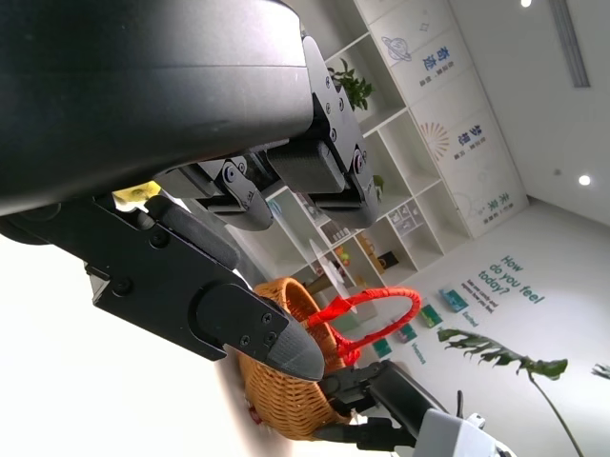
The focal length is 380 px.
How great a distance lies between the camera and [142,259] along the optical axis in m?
0.088

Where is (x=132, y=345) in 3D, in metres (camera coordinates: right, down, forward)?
(-0.147, 0.097, 0.310)

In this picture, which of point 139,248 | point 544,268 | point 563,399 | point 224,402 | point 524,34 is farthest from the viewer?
point 544,268

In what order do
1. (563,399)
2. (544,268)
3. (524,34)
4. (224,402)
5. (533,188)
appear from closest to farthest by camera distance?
(224,402) → (563,399) → (524,34) → (544,268) → (533,188)

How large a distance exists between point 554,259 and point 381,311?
5.439ft

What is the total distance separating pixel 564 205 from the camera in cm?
353.4

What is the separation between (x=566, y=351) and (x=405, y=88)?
2.528 meters

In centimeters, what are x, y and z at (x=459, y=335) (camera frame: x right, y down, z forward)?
(87.4, 62.7, 219.6)

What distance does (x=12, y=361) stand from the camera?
21.1 cm

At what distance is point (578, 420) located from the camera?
7.487 feet

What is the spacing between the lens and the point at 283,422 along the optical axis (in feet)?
1.228

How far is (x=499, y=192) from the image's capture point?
3943 mm

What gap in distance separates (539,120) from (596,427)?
91.20 inches

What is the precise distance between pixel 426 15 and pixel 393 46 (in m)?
0.386

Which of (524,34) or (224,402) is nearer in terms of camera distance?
(224,402)

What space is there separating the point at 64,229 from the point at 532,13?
3393mm

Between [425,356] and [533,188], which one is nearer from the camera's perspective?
[425,356]

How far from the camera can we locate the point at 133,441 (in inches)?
9.86

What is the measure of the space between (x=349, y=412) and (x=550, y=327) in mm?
3045

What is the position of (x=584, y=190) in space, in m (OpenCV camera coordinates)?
(2.336, -0.321, 3.181)

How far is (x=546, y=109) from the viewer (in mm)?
3033

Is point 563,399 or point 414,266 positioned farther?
point 414,266

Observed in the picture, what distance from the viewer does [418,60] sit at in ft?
11.325
